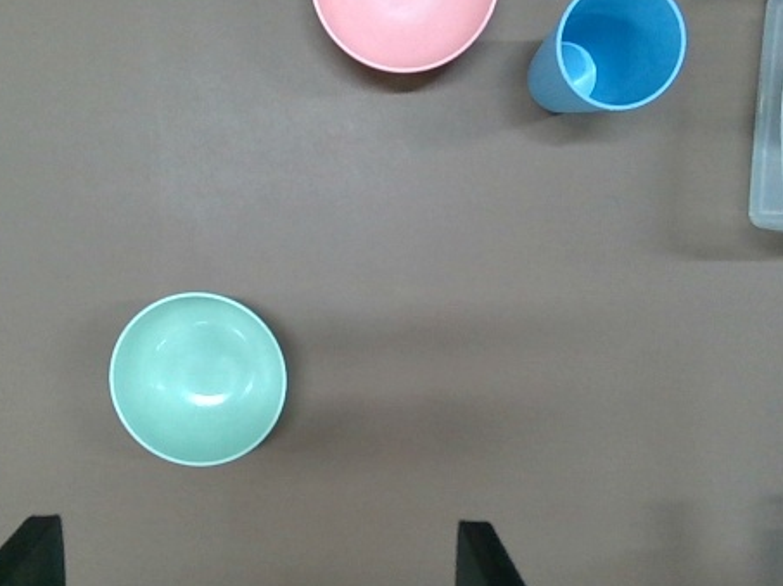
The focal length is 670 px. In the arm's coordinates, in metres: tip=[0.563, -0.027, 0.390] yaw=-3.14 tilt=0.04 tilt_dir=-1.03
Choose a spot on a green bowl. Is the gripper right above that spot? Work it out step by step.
Green bowl: at (196, 365)
Spot straight below the gripper: (301, 322)
Error right in the picture ≈ -0.088 m
Error up in the picture ≈ -0.034 m
Picture right, in the arm's axes = (cos(yaw), sin(yaw)) = (cos(-3.14), sin(-3.14)) = (-1.000, -0.002)
Picture up, in the arm's axes = (-sin(yaw), cos(yaw)) = (0.002, -1.000)
Move = error right · picture right + error up · picture up = -0.088 · (-1.000, -0.002) + (-0.034) · (0.002, -1.000) = (0.088, 0.034) m
Goal = tip + move = (0.563, -0.027) + (0.088, 0.034) = (0.651, 0.007) m
Distance to move = √(0.088² + 0.034²) = 0.094 m
Lined up (within 0.02 m)? 0.094 ≥ 0.02, so no
